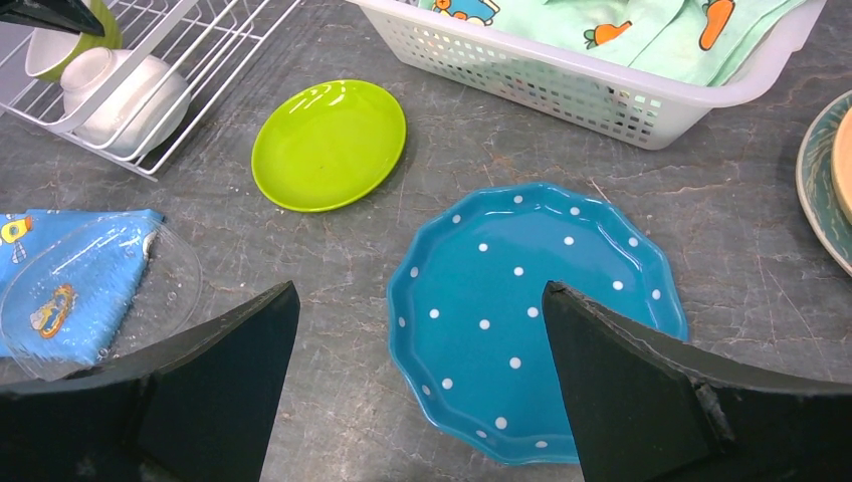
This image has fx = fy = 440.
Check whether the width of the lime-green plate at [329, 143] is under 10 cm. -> nope
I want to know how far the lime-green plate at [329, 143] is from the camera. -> 42 cm
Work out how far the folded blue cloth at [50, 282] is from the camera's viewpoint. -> 39 cm
